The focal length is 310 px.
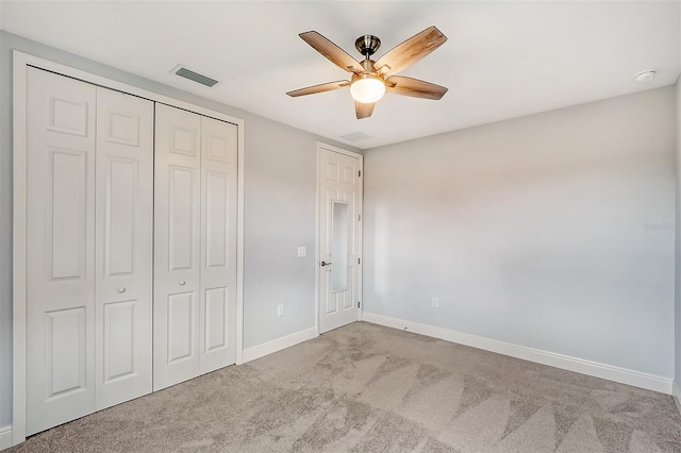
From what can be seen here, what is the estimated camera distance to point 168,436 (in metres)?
2.05

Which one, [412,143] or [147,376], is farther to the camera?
[412,143]

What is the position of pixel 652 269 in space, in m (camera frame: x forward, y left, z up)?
(2.69, -2.69, -0.37)

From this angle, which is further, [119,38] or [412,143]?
[412,143]

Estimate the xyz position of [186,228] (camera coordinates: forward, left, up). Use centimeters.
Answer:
(278, 137, -1)

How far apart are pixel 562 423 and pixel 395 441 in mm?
1229

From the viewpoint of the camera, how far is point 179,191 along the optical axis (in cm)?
274

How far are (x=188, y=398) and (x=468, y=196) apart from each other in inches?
137

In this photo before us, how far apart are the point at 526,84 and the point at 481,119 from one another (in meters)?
0.83

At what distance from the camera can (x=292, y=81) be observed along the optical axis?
257cm

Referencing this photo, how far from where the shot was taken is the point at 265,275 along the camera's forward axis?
11.2 feet

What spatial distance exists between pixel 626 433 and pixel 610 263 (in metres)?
1.42

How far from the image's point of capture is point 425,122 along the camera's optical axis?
356 centimetres

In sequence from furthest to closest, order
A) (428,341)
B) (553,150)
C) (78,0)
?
(428,341), (553,150), (78,0)

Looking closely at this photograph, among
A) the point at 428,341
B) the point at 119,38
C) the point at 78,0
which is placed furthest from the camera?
the point at 428,341

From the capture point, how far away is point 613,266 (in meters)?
2.85

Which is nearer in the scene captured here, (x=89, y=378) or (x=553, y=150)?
(x=89, y=378)

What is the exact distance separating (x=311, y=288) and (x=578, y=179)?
309cm

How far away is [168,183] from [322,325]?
2.50 m

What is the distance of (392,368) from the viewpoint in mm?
3061

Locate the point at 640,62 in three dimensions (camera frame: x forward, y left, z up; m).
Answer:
(2.26, -2.17, 1.19)

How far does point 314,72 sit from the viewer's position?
95.0 inches

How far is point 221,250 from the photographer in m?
3.04
